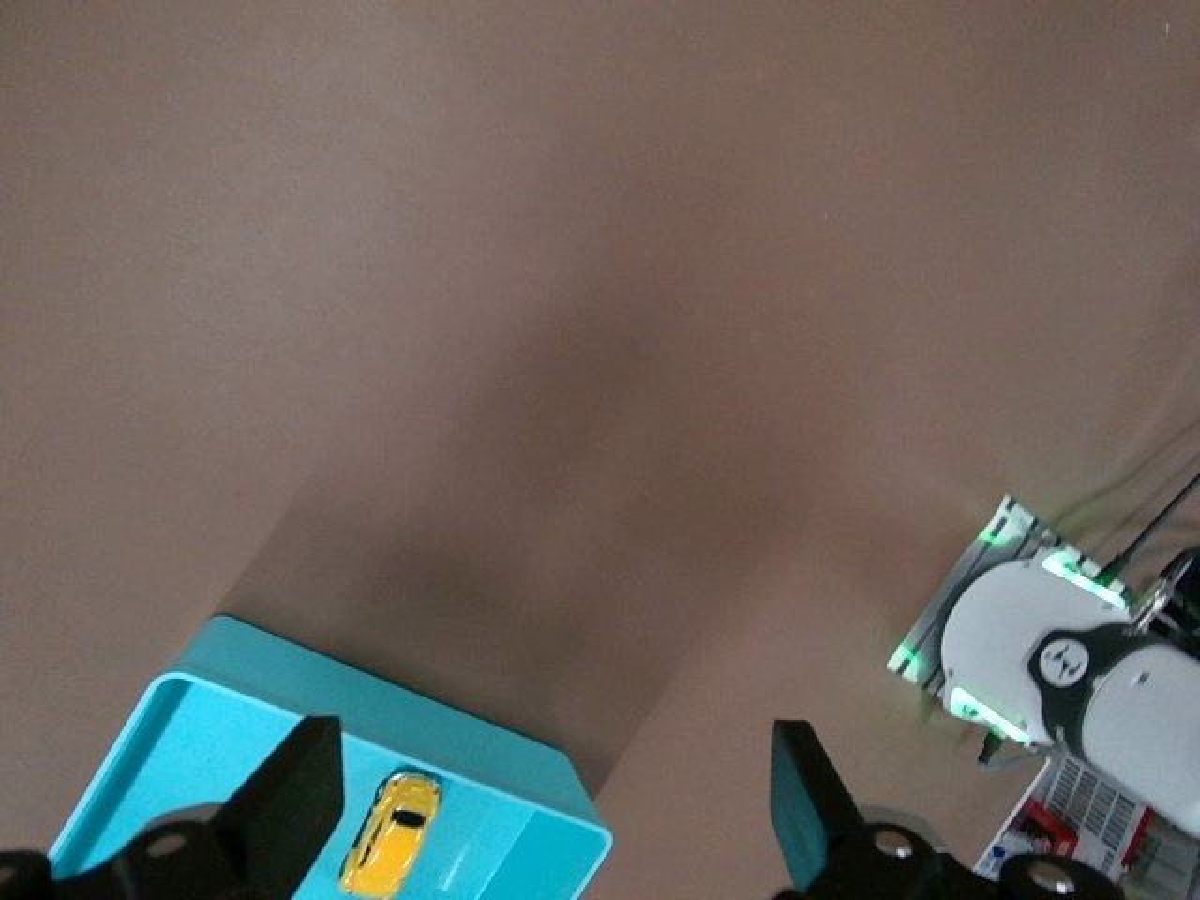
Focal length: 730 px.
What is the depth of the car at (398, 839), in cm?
54.8
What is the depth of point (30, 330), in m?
0.435
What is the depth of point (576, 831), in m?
0.545
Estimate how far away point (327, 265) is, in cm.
47.1
